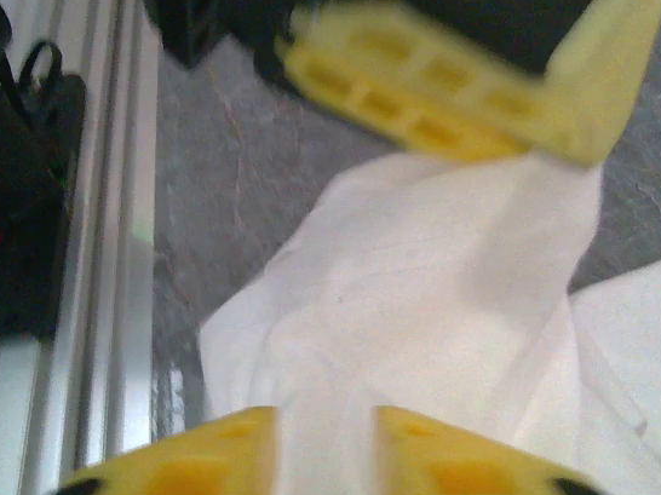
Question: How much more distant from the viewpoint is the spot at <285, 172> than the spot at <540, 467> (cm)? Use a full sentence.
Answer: Compared with the spot at <540, 467>, the spot at <285, 172> is farther from the lens by 22.3 cm.

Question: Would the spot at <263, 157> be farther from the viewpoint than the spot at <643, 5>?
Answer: yes

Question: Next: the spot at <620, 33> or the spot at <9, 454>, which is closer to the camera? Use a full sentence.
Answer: Between the spot at <620, 33> and the spot at <9, 454>, the one more in the foreground is the spot at <620, 33>.

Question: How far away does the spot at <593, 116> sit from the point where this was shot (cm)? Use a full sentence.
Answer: Relative to the camera, the spot at <593, 116> sits at a depth of 8.0 cm.

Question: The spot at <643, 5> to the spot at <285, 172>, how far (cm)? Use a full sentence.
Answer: The distance separating the spot at <643, 5> and the spot at <285, 172> is roughly 23.1 cm.

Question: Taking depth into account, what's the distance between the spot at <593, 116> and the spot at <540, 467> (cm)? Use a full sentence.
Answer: The real-world distance between the spot at <593, 116> and the spot at <540, 467> is approximately 5.7 cm.

